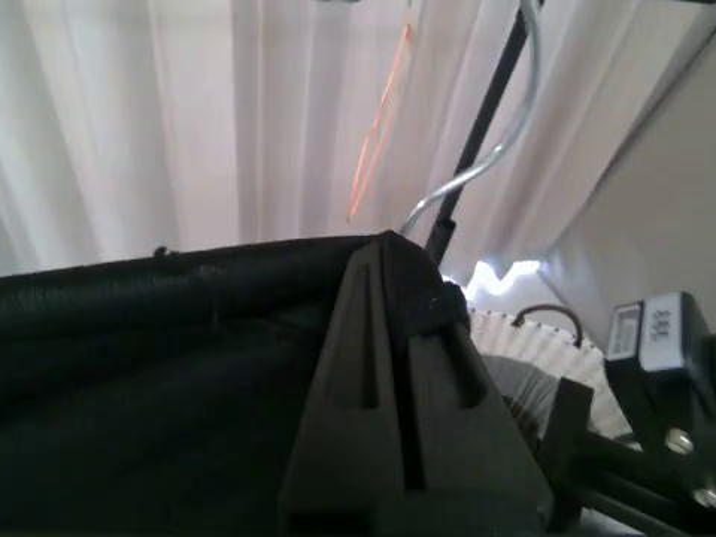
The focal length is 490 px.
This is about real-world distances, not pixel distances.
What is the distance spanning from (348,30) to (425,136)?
381 mm

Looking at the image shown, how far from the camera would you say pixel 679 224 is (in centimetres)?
143.5

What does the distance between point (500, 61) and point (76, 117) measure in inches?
33.82

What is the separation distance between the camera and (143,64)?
96.0 centimetres

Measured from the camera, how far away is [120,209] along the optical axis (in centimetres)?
119.1

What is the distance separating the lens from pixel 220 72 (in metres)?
1.017

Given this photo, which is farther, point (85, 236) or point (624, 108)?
point (624, 108)

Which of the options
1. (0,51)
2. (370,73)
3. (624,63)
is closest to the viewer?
(0,51)

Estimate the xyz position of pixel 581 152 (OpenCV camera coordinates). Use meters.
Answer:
(0.697, -0.360, 1.530)

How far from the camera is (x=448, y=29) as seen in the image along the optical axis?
1.111m

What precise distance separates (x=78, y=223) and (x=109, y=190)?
12.8cm

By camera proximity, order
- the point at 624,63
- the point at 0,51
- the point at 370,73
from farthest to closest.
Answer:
the point at 624,63, the point at 370,73, the point at 0,51

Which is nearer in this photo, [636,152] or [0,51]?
[0,51]

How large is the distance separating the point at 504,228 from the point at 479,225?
0.396 feet

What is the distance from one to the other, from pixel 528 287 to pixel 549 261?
138 millimetres

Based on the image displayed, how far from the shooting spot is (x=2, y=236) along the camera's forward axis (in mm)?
1142

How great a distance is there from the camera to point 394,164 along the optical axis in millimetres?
1360

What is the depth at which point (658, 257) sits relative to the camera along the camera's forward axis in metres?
1.500

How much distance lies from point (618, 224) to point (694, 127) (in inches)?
14.02

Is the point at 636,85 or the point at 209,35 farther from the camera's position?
the point at 636,85

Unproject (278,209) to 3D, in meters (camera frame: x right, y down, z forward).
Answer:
(-0.219, -0.163, 1.345)

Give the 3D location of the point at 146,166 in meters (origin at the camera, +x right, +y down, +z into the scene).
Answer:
(-0.494, -0.240, 1.125)

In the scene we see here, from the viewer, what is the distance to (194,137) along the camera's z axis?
111.1 cm
